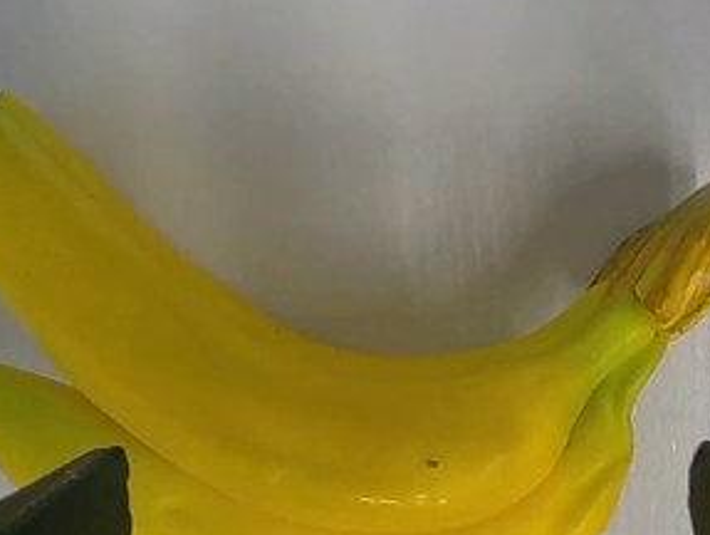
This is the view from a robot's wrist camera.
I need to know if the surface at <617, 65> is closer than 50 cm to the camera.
yep
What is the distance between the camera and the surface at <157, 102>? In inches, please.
10.1 in
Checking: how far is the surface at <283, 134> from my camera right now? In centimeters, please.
25.5 cm
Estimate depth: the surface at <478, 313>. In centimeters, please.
25.6 cm
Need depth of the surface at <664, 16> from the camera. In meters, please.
0.245 m
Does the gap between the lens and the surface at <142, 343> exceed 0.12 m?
yep
